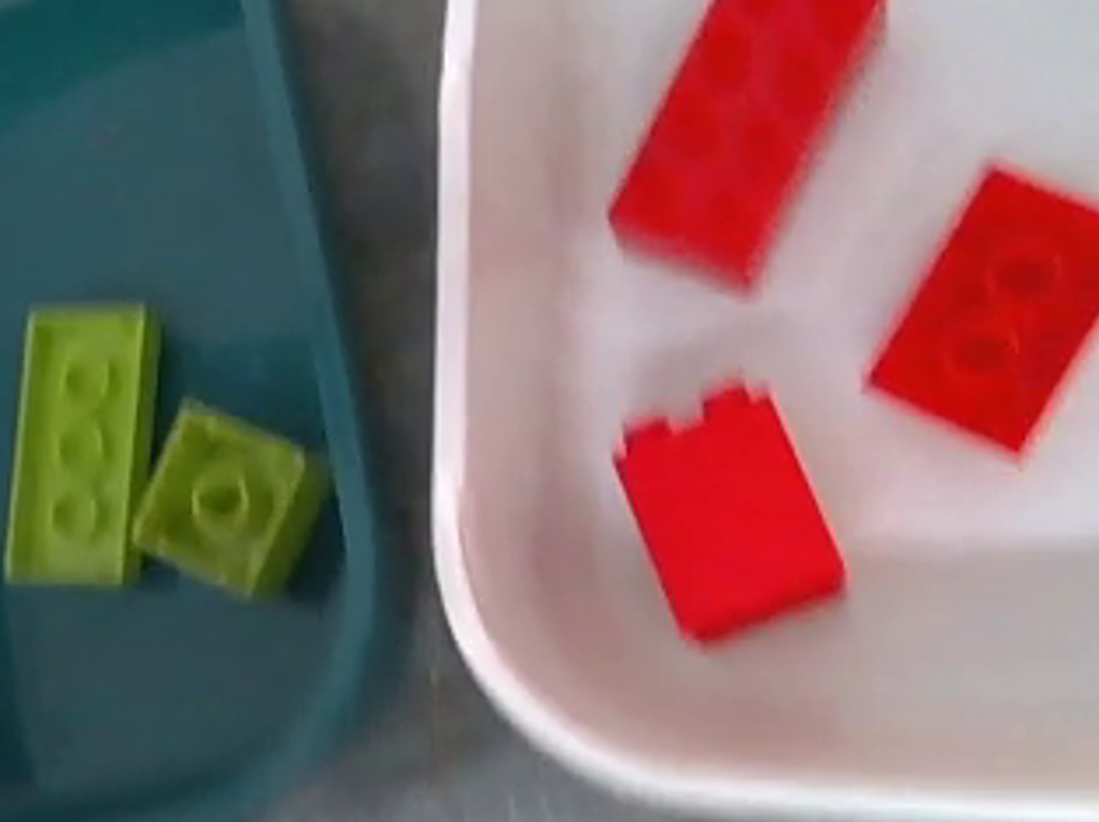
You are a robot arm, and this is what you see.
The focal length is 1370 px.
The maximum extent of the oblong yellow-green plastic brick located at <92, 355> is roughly 6 cm.
